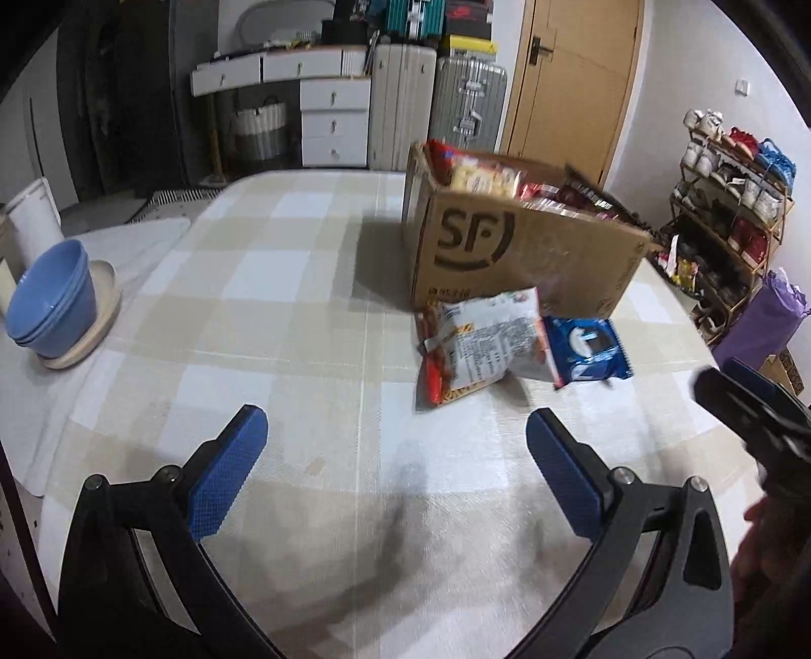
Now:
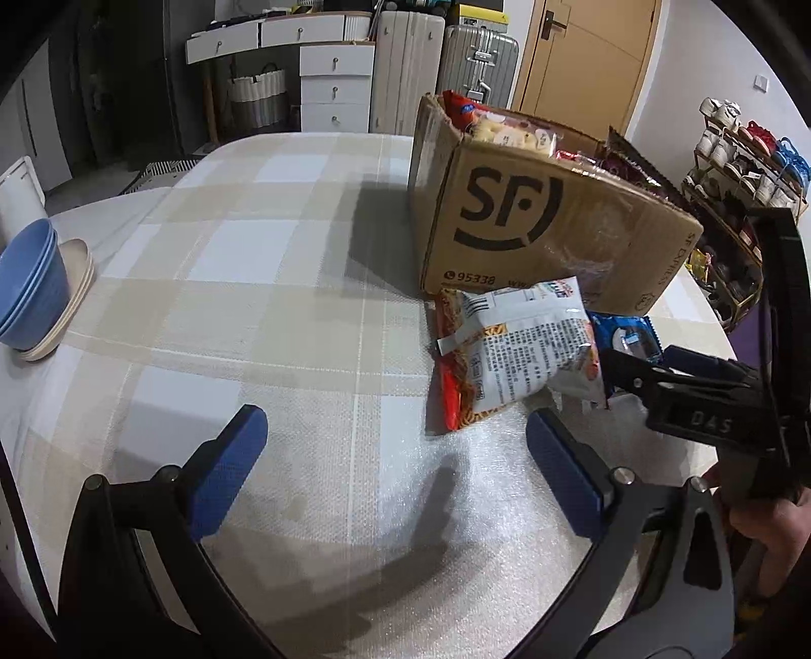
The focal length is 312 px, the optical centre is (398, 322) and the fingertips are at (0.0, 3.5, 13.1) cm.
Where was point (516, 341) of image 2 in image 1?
[481, 336]
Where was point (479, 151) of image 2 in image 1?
[447, 197]
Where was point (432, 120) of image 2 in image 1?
[418, 167]
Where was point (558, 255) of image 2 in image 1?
[520, 271]
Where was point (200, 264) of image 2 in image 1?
[231, 284]
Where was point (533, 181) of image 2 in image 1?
[491, 216]
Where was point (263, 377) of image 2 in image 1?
[287, 370]
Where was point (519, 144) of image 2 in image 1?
[488, 184]
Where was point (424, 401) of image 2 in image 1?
[414, 386]
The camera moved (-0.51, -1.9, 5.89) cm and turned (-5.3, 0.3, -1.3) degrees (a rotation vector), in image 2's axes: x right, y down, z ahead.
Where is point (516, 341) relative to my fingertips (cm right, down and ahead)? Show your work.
Match in image 1: (481, 336)
Lens distortion: too large to triangulate
Depth ≈ 15.5 cm
Right of the camera ≈ 6.2 cm
Down from the camera ≈ 1.0 cm
From the fingertips = (right, down, depth) - fingertips = (6.2, 1.0, 15.5) - (0.0, 3.5, 13.1) = (6.2, -2.5, 2.4) cm
Would the fingertips close on that exact spot? no
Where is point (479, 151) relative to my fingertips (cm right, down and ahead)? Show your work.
Match in image 1: (447, 197)
Lens distortion: too large to triangulate
Depth ≈ 14.1 cm
Right of the camera ≈ 4.2 cm
Down from the camera ≈ -8.9 cm
From the fingertips = (right, down, depth) - fingertips = (4.2, -8.9, 14.1) - (0.0, 3.5, 13.1) = (4.2, -12.4, 1.0) cm
Would the fingertips close on that exact spot? no
